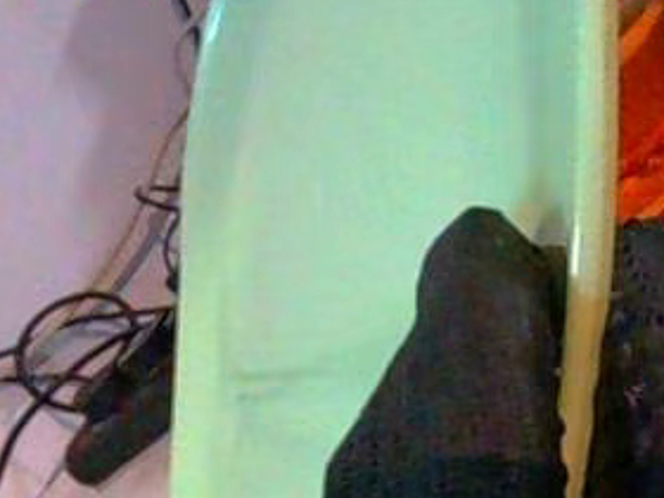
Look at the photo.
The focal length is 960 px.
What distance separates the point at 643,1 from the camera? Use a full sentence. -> Along the camera's viewing axis, the point at 643,1 is 273 millimeters out.
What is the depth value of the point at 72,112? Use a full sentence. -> The depth at the point at 72,112 is 785 millimeters.
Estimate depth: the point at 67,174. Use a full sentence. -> The z-distance from the camera to the point at 67,174 is 776 millimeters.
